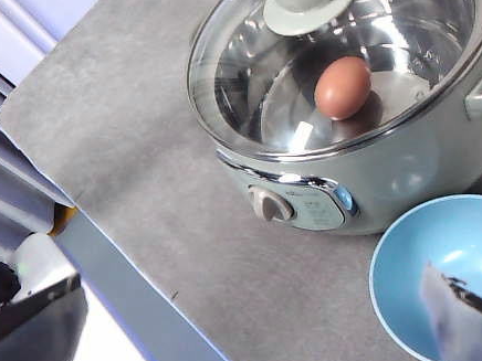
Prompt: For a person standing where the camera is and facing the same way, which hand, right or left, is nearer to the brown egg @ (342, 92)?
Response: right

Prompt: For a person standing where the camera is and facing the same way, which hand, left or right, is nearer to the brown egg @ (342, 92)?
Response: right

